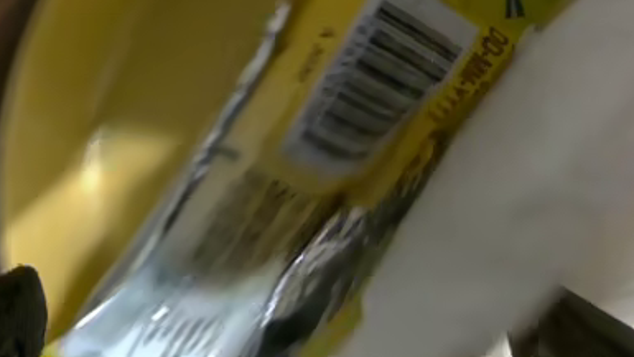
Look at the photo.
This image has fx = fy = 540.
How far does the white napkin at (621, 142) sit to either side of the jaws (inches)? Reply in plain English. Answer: Centering the tool tip on the white napkin at (621, 142) calls for a sideways translation of 2.1in right.
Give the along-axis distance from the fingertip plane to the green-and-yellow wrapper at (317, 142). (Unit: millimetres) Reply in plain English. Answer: Measured along the approach axis, the fingertips are short of the green-and-yellow wrapper at (317, 142) by 8mm.
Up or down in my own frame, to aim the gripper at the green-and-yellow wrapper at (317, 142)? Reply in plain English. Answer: To aim directly at the green-and-yellow wrapper at (317, 142), the end effector must shift, in its own frame, up.
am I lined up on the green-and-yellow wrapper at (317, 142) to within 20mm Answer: no
